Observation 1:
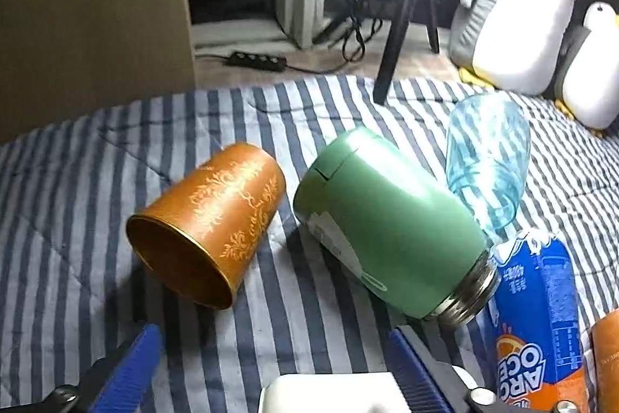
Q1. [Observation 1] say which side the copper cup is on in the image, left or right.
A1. left

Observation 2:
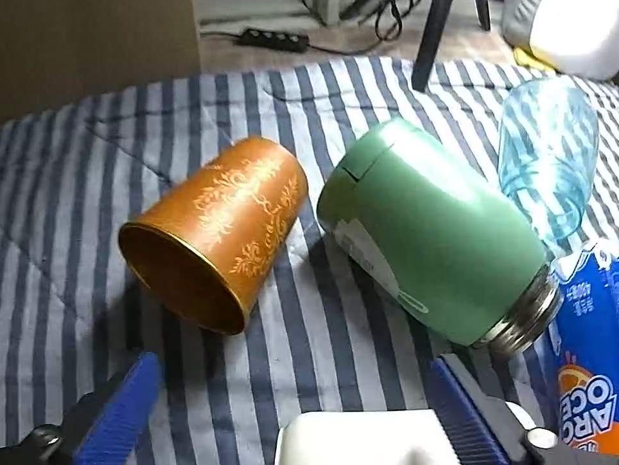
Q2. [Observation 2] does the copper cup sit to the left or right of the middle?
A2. left

